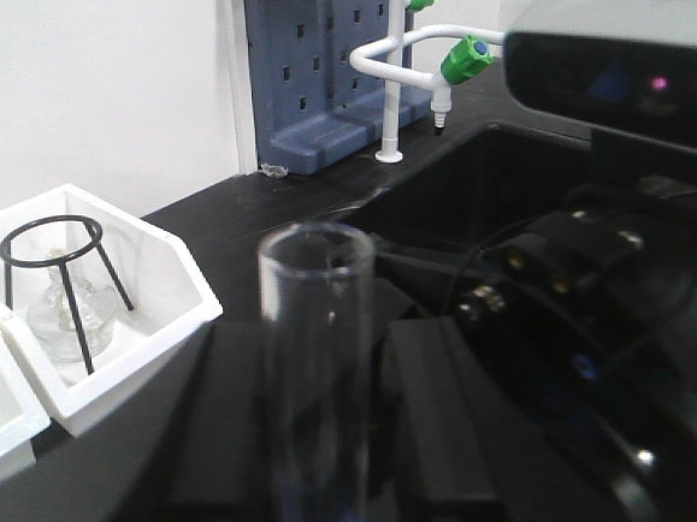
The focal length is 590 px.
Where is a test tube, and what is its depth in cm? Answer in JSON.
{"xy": [318, 354], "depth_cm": 9.6}
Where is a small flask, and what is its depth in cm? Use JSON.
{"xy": [64, 310], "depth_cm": 51.6}
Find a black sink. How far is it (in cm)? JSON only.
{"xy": [490, 185], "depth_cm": 110.9}
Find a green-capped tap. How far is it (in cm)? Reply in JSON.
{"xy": [465, 60], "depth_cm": 65.4}
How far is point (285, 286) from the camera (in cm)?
9.4
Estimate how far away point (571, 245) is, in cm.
15.8
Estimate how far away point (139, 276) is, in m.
0.584
